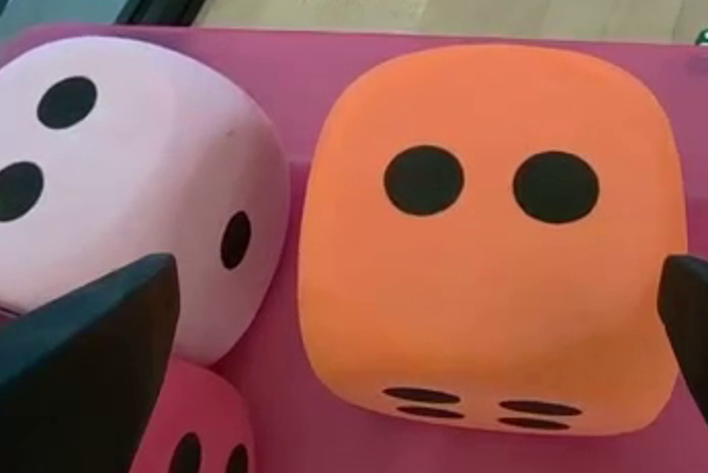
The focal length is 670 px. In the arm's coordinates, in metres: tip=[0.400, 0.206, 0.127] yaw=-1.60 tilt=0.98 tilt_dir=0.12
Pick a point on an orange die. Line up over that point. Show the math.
Orange die: at (492, 263)
Going straight down, the gripper lands at: (428, 335)
Gap right in the picture ≈ 0.014 m
Gap up in the picture ≈ 0.012 m
Picture right, in the arm's axes = (cos(yaw), sin(yaw)) = (cos(-1.60), sin(-1.60)) = (-0.029, -1.000)
Picture up, in the arm's axes = (-sin(yaw), cos(yaw)) = (1.000, -0.029)
Move = gap right × picture right + gap up × picture up = 0.014 × (-0.029, -1.000) + 0.012 × (1.000, -0.029) = (0.012, -0.014) m
Target = tip + move = (0.400, 0.206) + (0.012, -0.014) = (0.412, 0.192) m
Distance to move = √(0.012² + (-0.014)²) = 0.018 m
Already lined up (within 0.02 m)? 0.018 < 0.02, so yes
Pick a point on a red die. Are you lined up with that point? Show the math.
Red die: at (183, 447)
Going straight down, the gripper lands at: (428, 335)
Gap right in the picture ≈ -0.060 m
Gap up in the picture ≈ -0.014 m
Picture right, in the arm's axes = (cos(yaw), sin(yaw)) = (cos(-1.60), sin(-1.60)) = (-0.029, -1.000)
Picture up, in the arm's axes = (-sin(yaw), cos(yaw)) = (1.000, -0.029)
Move = gap right × picture right + gap up × picture up = -0.060 × (-0.029, -1.000) + (-0.014) × (1.000, -0.029) = (-0.012, 0.060) m
Target = tip + move = (0.400, 0.206) + (-0.012, 0.060) = (0.388, 0.266) m
Distance to move = √((-0.012)² + 0.060²) = 0.061 m
Lined up (within 0.02 m)? 0.061 ≥ 0.02, so no
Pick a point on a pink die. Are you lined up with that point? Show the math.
Pink die: at (89, 189)
Going straight down, the gripper lands at: (428, 335)
Gap right in the picture ≈ -0.080 m
Gap up in the picture ≈ 0.042 m
Picture right, in the arm's axes = (cos(yaw), sin(yaw)) = (cos(-1.60), sin(-1.60)) = (-0.029, -1.000)
Picture up, in the arm's axes = (-sin(yaw), cos(yaw)) = (1.000, -0.029)
Move = gap right × picture right + gap up × picture up = -0.080 × (-0.029, -1.000) + 0.042 × (1.000, -0.029) = (0.044, 0.079) m
Target = tip + move = (0.400, 0.206) + (0.044, 0.079) = (0.444, 0.285) m
Distance to move = √(0.044² + 0.079²) = 0.090 m
Lined up (within 0.02 m)? 0.090 ≥ 0.02, so no
